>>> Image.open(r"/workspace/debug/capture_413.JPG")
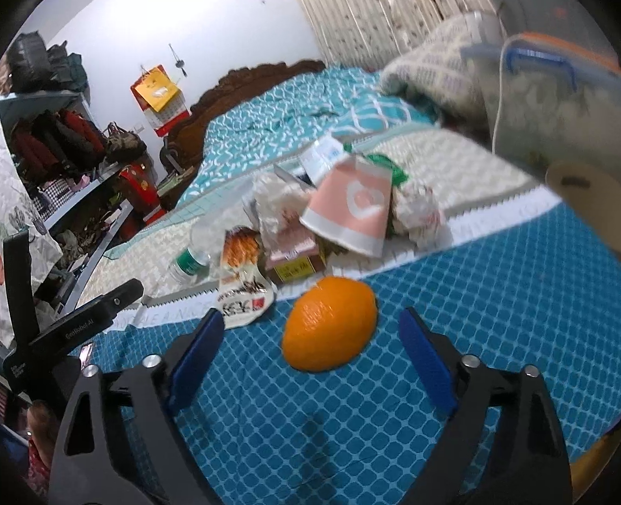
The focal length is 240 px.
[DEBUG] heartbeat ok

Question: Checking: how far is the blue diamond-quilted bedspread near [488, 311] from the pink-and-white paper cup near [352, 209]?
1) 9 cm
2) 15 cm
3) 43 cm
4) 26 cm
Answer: 2) 15 cm

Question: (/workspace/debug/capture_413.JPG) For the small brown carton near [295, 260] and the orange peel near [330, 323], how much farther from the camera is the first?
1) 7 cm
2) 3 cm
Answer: 1) 7 cm

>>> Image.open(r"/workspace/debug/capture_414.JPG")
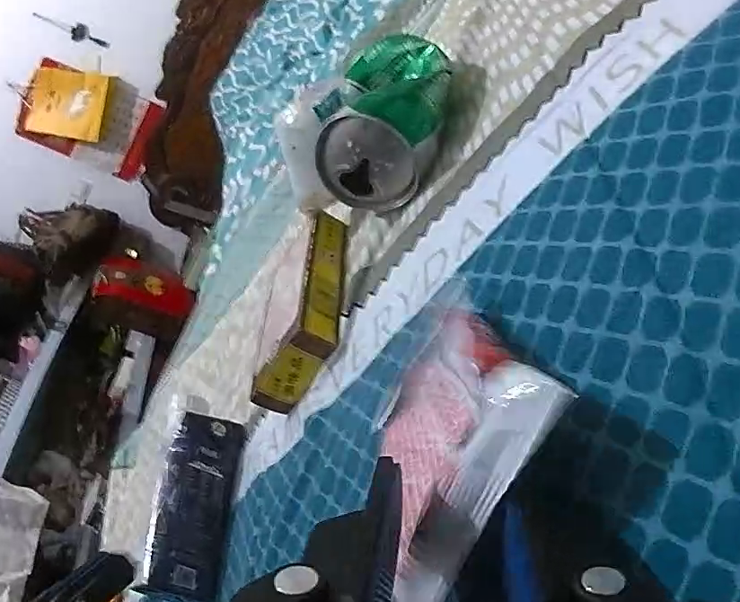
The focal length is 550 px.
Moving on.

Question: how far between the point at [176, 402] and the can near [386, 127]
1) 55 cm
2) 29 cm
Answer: 1) 55 cm

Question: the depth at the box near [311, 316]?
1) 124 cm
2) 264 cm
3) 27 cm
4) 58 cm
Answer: 3) 27 cm

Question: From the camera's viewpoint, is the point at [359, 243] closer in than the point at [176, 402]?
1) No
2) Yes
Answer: 2) Yes

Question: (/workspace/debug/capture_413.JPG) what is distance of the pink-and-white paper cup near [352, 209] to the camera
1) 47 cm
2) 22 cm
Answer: 2) 22 cm

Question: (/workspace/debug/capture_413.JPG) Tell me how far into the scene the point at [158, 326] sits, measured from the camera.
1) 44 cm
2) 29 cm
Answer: 2) 29 cm

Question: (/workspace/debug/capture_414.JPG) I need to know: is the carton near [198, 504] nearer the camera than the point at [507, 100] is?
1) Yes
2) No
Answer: 2) No

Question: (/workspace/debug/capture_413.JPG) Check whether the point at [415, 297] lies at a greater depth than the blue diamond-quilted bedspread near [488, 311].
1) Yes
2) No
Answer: 1) Yes

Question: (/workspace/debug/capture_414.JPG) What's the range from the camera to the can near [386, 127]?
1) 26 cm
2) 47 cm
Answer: 1) 26 cm

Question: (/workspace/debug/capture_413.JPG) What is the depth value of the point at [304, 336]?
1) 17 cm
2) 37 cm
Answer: 1) 17 cm

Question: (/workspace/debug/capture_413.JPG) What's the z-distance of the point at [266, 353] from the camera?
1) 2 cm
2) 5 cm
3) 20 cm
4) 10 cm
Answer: 3) 20 cm

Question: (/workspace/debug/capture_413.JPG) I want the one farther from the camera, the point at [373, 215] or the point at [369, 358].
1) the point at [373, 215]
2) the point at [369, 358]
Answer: 1) the point at [373, 215]

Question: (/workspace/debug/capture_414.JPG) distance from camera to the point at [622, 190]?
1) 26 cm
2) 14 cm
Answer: 2) 14 cm

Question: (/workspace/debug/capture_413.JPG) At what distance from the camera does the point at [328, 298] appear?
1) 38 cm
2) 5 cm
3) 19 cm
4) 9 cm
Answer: 3) 19 cm

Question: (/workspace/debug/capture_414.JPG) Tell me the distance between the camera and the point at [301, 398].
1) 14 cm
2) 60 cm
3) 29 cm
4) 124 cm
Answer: 3) 29 cm

